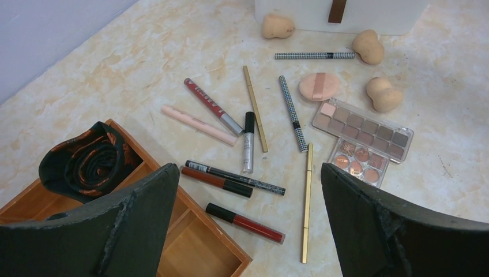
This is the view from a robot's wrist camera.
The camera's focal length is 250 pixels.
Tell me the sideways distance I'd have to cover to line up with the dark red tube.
left 4mm
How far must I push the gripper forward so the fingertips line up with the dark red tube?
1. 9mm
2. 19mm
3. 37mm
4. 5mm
3. 37mm
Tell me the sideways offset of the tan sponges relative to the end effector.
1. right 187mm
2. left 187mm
1. right 187mm
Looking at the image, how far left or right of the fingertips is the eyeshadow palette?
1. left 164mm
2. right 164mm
2. right 164mm
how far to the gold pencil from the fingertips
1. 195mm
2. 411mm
1. 195mm
